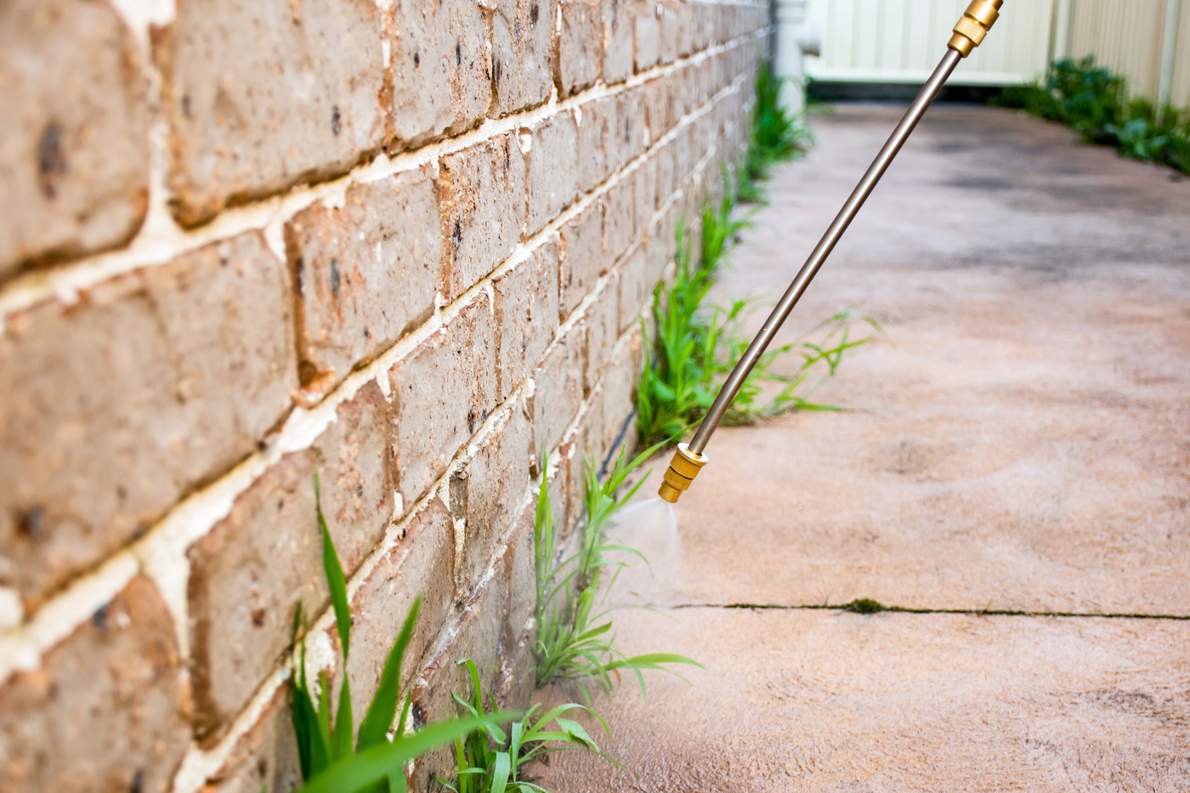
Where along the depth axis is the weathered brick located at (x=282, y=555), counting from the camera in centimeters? 64.5 cm
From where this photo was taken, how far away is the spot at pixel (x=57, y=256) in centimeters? 50.6 cm
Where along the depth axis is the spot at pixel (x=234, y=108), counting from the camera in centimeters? 59.1 cm
